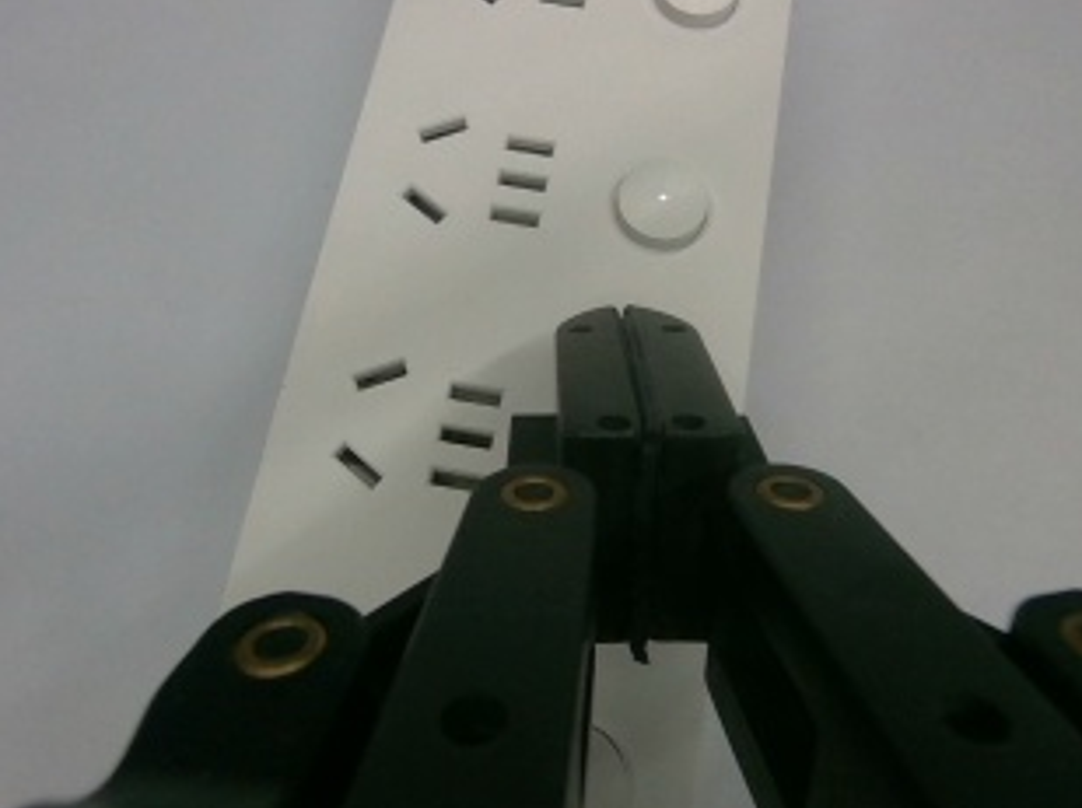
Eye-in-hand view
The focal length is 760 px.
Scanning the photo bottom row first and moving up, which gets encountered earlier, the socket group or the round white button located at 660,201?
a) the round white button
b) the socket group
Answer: b)
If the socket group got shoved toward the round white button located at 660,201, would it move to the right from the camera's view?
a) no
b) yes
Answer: b)
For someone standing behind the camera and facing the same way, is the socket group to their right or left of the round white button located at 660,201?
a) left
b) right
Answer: a)
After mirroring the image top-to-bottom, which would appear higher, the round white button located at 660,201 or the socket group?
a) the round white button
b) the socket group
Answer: b)
